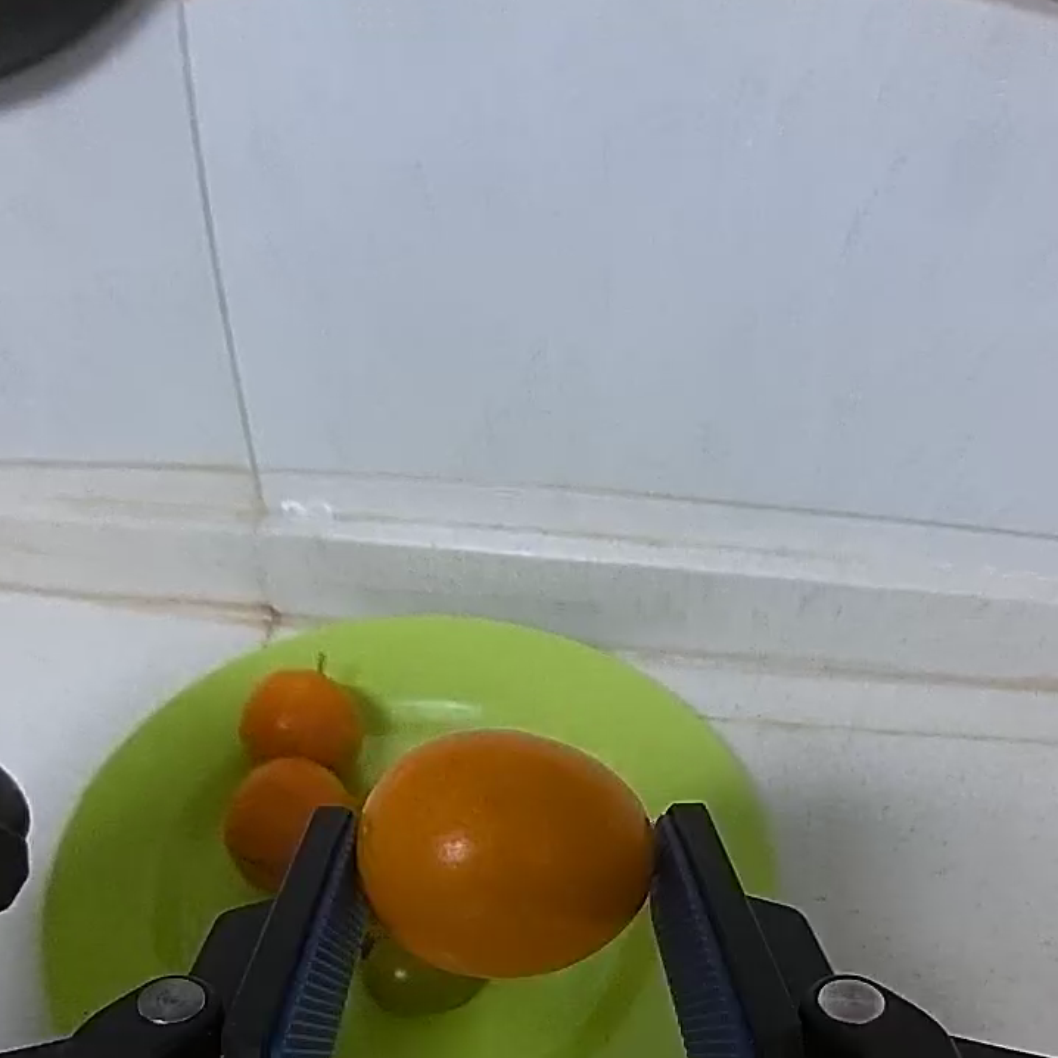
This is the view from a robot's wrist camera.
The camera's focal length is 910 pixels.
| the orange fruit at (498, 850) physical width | 1.4 inches. |
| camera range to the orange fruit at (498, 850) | 4.0 inches. |
